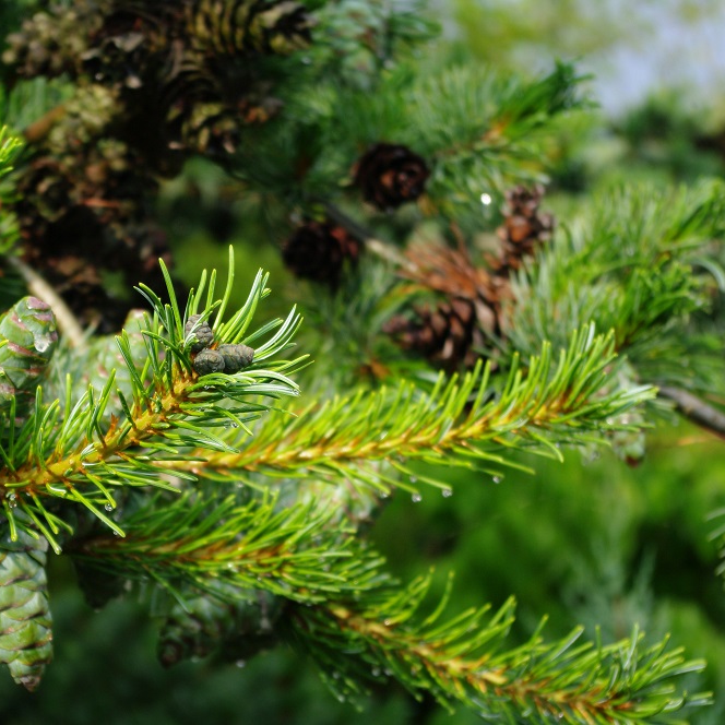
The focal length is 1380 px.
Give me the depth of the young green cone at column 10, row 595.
The estimated depth of the young green cone at column 10, row 595 from the camera is 47.0 centimetres.
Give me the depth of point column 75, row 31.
The estimated depth of point column 75, row 31 from the camera is 62.3 centimetres.
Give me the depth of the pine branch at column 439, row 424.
The estimated depth of the pine branch at column 439, row 424 from the camera is 51.7 centimetres.
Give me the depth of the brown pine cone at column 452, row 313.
The estimated depth of the brown pine cone at column 452, row 313 from the camera is 63.5 centimetres.
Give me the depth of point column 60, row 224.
The estimated depth of point column 60, row 224 from the camera is 63.7 centimetres.
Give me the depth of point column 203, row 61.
The estimated depth of point column 203, row 61 from the camera is 62.2 centimetres.
